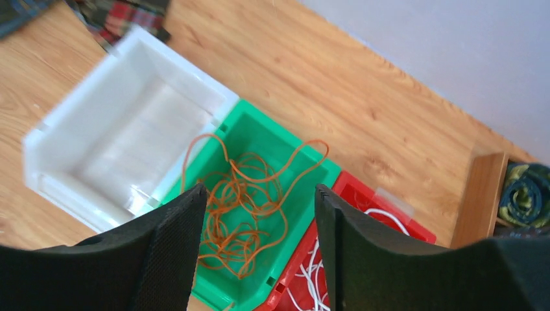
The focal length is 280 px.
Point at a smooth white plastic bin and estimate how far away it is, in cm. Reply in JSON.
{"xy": [106, 146], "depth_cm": 30.8}
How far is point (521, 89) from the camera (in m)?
0.337
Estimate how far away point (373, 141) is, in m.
0.374
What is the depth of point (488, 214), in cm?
33.4
